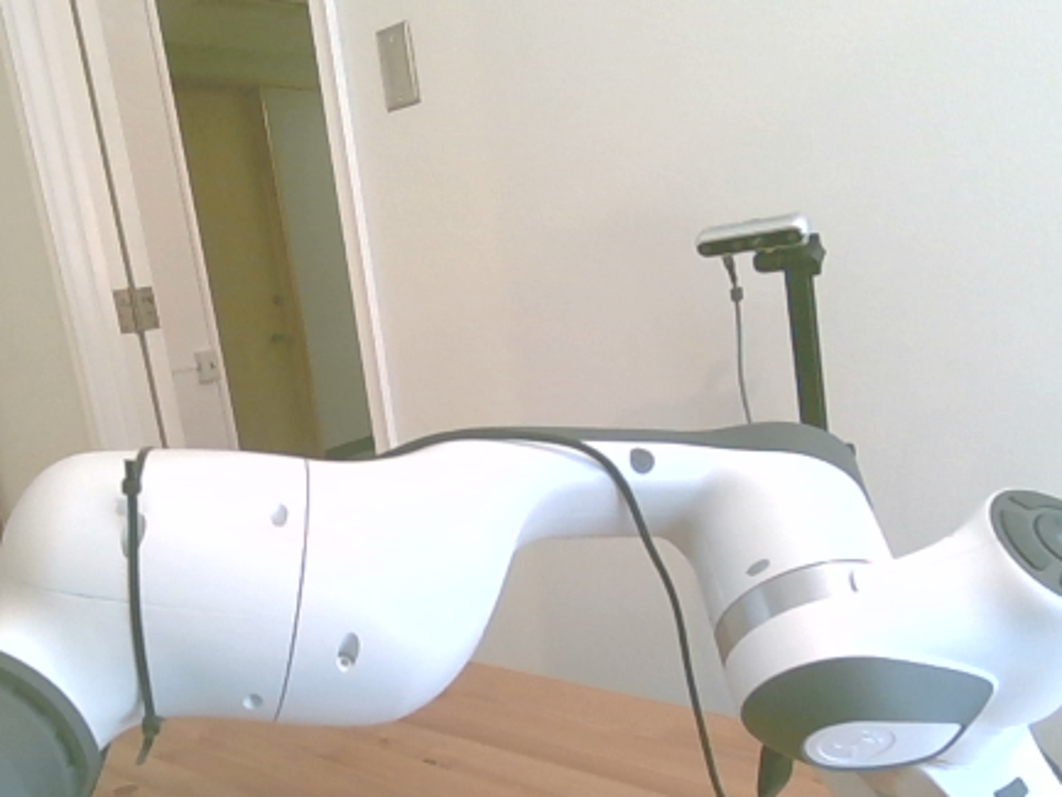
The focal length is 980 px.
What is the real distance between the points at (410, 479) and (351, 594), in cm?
6.2
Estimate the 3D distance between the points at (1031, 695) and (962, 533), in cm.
8.1
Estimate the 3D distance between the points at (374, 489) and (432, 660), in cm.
6.9
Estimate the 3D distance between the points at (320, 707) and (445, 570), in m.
0.069
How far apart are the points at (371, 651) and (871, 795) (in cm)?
37.6
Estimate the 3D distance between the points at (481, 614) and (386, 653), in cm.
4.5
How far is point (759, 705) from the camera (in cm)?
44.0
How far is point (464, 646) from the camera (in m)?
0.376
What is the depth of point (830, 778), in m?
0.607
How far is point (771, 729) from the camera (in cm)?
44.3
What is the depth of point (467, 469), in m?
0.412
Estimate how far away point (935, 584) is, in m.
0.422
